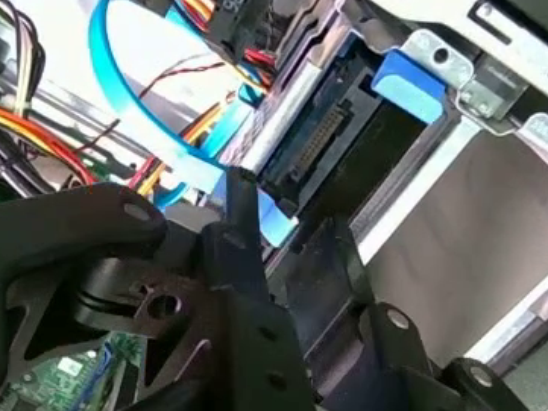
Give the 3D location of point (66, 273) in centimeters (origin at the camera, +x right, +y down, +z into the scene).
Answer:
(-3.4, 1.1, 9.6)

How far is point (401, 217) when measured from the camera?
0.162m

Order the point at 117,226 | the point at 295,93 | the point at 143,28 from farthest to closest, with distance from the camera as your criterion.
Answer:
the point at 143,28 > the point at 295,93 > the point at 117,226

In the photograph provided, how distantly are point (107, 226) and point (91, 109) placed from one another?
223 millimetres

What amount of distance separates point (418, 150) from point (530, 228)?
7.0 centimetres

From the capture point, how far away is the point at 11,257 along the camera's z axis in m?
0.083

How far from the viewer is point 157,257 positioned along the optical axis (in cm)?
11.1

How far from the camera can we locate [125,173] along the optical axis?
0.319 m

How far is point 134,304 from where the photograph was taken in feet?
0.344

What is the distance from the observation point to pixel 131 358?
1.091 ft

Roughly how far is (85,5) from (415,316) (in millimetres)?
208

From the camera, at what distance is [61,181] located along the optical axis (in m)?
0.276

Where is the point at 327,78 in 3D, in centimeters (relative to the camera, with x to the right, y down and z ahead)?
(1.3, -3.1, 15.4)

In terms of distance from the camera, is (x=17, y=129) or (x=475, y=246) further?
(x=475, y=246)

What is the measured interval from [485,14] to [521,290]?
8.1cm

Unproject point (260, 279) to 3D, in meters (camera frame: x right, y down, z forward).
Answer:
(-0.003, 0.014, 0.110)

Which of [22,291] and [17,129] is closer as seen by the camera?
[22,291]

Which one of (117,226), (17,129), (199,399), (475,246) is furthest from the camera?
(475,246)

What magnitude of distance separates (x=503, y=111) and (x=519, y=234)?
7.5 cm

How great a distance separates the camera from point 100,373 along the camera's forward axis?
0.345 meters

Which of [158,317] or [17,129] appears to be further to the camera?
[17,129]

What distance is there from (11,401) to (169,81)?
23.5cm

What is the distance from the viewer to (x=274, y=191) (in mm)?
155
